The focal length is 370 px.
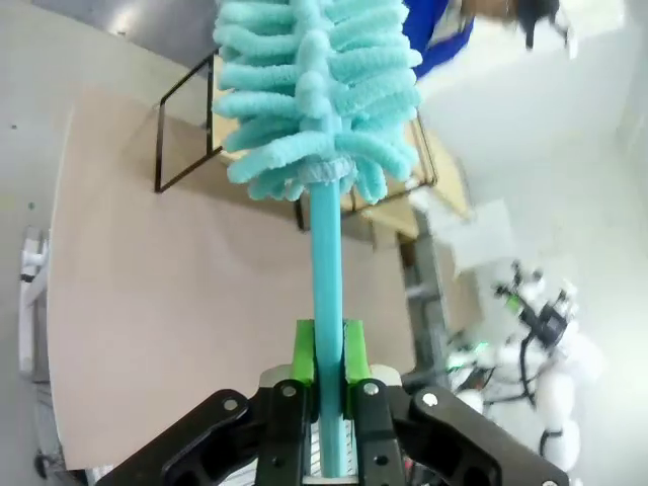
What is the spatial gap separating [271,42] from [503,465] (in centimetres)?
13.9

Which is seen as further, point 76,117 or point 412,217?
point 412,217

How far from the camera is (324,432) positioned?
0.423 ft

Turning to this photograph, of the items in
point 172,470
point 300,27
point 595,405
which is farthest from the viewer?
point 595,405

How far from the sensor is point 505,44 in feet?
6.270

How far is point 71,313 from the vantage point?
41.3cm

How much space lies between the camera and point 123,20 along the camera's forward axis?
4.931 ft

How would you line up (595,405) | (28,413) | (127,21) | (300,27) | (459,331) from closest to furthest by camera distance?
(300,27) < (28,413) < (127,21) < (459,331) < (595,405)

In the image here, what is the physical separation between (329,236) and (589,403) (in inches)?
156.40

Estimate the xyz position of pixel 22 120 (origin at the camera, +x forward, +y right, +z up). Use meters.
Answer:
(1.024, -1.202, 0.508)

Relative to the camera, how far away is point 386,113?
12.0 cm

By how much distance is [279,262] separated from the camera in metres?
0.820

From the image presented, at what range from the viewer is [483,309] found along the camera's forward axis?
302.3 cm

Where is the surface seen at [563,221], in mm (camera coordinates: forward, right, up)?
(3052, 2277, 277)

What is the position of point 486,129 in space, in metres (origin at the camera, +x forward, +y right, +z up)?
(2.809, 1.344, 1.022)

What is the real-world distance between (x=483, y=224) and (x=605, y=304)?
1718mm

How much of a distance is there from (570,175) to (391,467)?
3832 mm

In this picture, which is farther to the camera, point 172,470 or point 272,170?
point 272,170

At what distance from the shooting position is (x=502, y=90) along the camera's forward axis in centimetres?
234.3

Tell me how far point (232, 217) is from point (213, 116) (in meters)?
0.253

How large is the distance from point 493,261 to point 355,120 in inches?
101.37

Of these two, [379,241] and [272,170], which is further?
[379,241]

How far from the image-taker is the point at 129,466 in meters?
0.071
